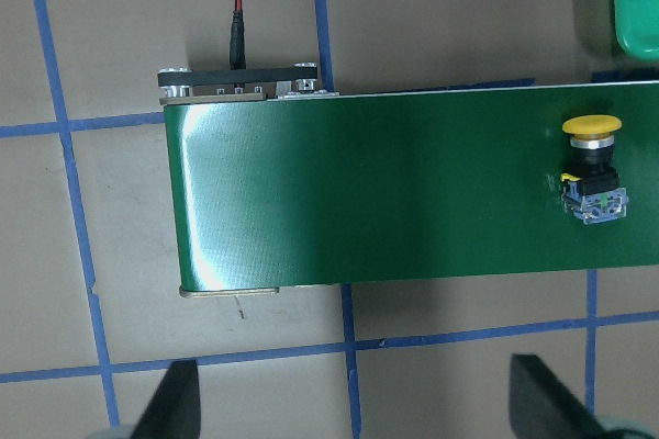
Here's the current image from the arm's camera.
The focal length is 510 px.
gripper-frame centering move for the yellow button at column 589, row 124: right 8 in, then up 3 in
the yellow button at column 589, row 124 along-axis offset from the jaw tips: 9 in
